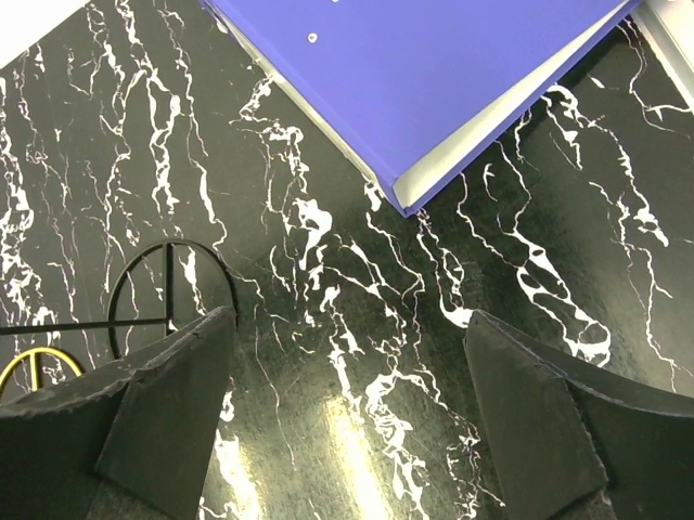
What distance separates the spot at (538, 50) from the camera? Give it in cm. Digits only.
24.9

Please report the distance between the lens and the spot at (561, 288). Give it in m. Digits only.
0.276

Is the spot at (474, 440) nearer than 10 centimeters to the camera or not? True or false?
False

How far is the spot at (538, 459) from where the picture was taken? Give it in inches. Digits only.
3.6

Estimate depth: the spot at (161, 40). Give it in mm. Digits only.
424

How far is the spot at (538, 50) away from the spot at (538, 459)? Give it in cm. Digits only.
24.2

